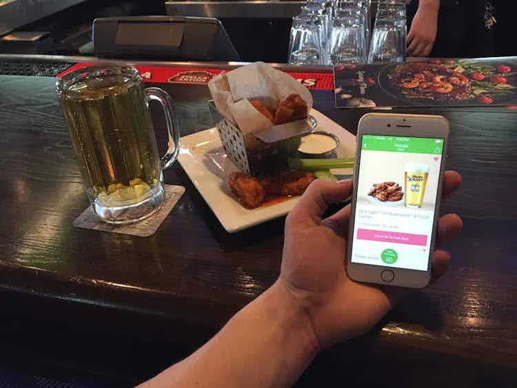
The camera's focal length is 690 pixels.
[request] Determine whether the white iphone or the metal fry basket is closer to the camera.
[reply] white iphone
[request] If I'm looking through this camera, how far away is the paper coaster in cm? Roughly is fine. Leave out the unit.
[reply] 69
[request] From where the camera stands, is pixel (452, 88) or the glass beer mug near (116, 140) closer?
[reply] glass beer mug near (116, 140)
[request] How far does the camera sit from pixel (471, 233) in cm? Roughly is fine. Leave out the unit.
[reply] 65
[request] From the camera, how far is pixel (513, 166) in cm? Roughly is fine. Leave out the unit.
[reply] 74
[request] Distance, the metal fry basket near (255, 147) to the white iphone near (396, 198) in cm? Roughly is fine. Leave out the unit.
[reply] 17
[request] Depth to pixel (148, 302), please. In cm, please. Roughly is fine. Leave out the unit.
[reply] 62
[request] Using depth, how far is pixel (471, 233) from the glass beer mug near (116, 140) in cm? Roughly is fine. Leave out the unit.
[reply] 35
